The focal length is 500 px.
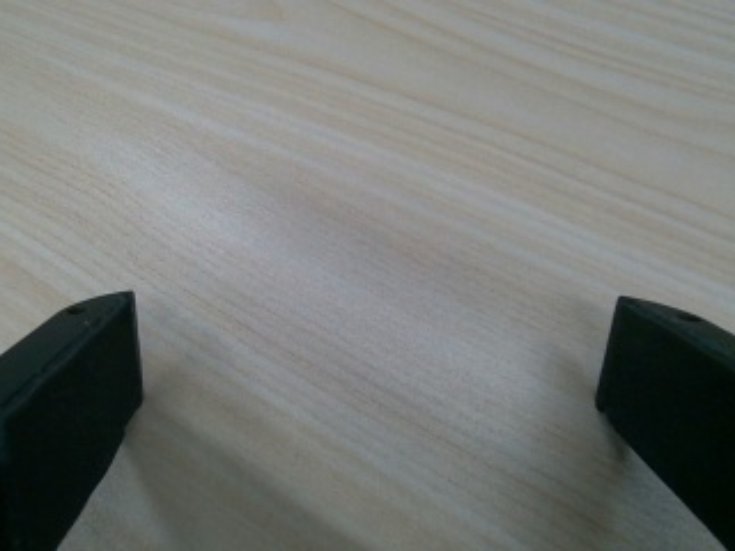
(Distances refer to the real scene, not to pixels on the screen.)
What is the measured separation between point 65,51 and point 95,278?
79 millimetres

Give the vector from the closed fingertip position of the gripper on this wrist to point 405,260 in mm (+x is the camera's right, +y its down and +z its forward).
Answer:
(11, -10, 5)

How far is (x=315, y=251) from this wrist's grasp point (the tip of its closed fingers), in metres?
0.02

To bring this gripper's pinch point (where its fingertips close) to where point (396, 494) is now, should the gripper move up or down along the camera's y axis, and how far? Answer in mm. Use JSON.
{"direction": "down", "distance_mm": 35}

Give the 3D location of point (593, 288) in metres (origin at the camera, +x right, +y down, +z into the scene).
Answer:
(0.051, 0.003, 0.118)

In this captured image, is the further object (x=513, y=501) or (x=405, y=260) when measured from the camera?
(x=405, y=260)

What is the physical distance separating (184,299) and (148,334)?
0.035 ft

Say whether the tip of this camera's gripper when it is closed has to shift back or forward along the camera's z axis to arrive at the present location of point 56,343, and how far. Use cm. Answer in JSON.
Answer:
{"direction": "back", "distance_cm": 5.6}

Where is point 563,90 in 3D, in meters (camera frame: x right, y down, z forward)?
(0.055, -0.052, 0.147)

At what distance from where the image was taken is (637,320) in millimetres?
84

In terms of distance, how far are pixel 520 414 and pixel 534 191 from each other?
0.185ft

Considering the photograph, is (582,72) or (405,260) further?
(582,72)

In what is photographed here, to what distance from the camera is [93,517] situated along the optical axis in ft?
0.29

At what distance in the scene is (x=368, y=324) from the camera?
0.11m

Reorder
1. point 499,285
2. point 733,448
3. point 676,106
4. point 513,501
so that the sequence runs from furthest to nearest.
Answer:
point 676,106 → point 499,285 → point 513,501 → point 733,448

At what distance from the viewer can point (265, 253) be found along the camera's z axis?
0.12 m

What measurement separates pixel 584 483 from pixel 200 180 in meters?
0.11

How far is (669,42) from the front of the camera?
0.521 feet

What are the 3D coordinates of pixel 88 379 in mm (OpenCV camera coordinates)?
(-35, 13, 60)

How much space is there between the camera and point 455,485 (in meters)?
0.10

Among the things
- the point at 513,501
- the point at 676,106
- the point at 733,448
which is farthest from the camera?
the point at 676,106

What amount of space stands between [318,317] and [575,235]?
65mm

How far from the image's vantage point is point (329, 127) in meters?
0.13

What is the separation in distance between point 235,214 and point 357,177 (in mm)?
32

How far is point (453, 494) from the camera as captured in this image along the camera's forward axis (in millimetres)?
95

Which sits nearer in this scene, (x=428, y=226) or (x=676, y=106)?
(x=428, y=226)

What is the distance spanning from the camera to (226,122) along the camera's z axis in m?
0.13
